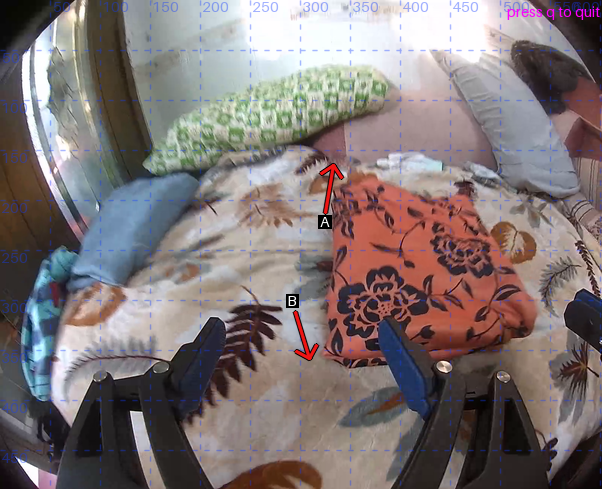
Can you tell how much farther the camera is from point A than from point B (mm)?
Around 306 mm.
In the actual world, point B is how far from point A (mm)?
Around 449 mm.
